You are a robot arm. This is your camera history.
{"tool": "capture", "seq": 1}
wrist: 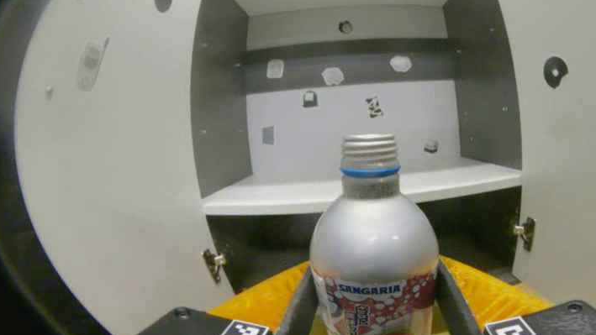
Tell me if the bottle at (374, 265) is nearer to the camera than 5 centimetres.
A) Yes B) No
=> B)
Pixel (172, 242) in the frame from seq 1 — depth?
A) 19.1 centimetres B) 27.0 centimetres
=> B)
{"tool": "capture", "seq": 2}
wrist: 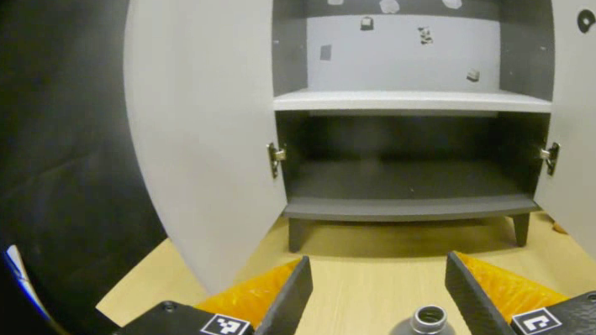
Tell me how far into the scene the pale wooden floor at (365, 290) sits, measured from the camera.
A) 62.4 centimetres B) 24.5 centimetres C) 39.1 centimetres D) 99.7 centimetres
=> C)
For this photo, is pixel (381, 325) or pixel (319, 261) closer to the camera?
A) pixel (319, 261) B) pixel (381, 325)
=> B)
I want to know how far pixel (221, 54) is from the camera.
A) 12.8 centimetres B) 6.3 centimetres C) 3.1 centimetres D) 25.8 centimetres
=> D)
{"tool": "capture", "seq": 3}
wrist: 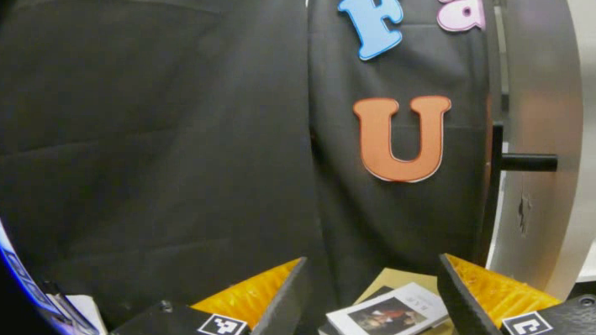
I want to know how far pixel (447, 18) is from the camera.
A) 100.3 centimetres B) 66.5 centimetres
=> B)
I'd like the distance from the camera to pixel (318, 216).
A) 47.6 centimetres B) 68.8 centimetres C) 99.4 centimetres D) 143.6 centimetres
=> C)
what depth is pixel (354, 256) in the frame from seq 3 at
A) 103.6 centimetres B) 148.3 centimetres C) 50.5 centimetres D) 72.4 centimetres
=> A)
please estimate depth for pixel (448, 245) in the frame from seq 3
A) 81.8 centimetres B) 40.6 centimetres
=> A)
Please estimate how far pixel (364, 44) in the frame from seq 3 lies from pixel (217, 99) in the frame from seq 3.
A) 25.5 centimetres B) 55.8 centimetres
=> B)
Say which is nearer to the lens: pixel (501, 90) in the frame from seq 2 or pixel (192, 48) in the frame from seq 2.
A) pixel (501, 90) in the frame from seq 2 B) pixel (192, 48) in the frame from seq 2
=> B)
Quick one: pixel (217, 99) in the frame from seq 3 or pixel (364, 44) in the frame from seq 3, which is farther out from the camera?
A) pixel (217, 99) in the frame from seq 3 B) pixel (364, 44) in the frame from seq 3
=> B)
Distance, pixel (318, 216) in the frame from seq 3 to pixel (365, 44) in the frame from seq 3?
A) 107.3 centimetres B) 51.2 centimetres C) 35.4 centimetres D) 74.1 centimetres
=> D)
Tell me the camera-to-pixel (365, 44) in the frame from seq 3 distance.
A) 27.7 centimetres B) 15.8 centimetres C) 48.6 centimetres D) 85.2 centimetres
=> D)
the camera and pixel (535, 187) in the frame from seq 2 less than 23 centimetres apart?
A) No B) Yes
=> A)
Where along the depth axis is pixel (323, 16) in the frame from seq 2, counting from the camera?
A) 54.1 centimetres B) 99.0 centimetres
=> A)
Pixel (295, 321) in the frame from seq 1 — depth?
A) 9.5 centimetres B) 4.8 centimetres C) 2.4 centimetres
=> A)
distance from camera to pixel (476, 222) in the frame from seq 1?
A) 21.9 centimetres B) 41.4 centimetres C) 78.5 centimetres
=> B)
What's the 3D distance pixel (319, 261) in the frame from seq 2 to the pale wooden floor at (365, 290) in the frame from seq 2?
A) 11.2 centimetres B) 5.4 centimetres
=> A)
